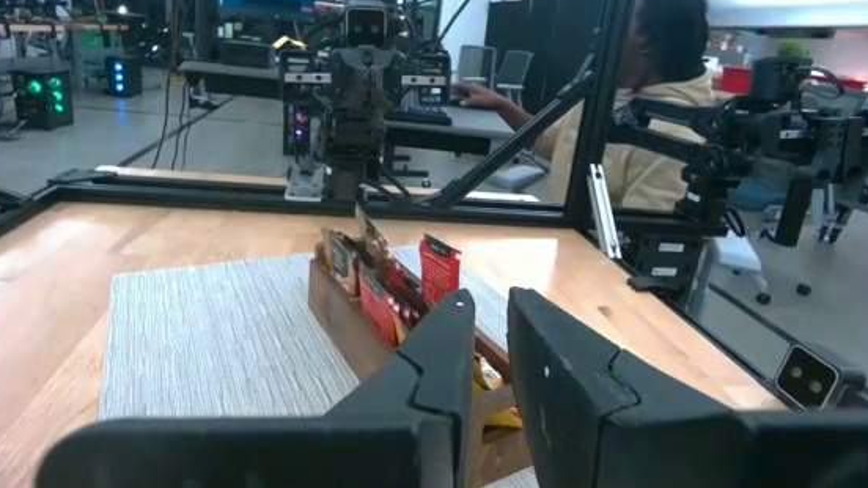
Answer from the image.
Query: How far forward along the tool axis does the red sachet at x=439, y=257 sit relative to the gripper's fingertips? (Unit: inches) Use a full sentence.
Result: The remaining forward travel before the fingers are even with the red sachet at x=439, y=257 is 10 inches.
Query: Is the red sachet at x=439, y=257 leftward or rightward of the gripper? Use a full sentence.
Result: Compared with the jaws, the red sachet at x=439, y=257 is off to the left.
